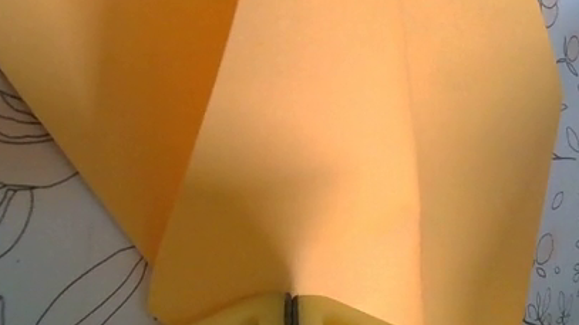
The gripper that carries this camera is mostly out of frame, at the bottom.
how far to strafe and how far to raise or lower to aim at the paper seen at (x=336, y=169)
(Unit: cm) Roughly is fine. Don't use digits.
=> right by one centimetre and up by two centimetres
